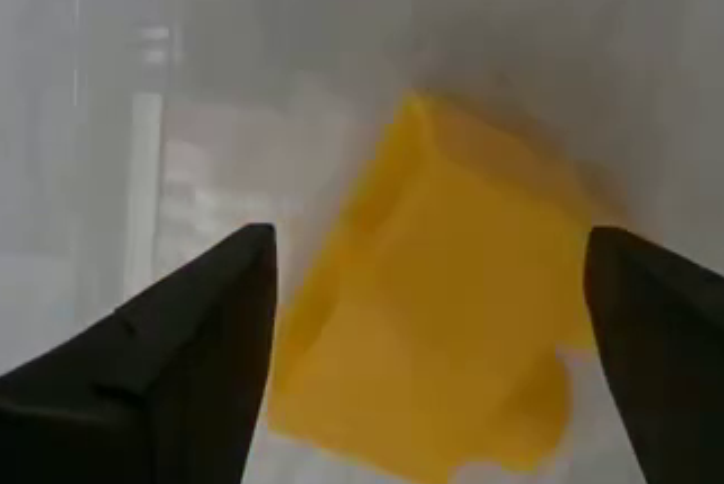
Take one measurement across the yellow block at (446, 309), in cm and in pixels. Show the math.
Real size ≈ 7.2 cm
Edge pixels: (386, 472), (516, 124)
Size in pixels = √((516 - 386)² + (472 - 124)²) = 371 px
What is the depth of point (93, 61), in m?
0.14
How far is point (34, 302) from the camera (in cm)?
16.3
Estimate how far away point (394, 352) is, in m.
0.13
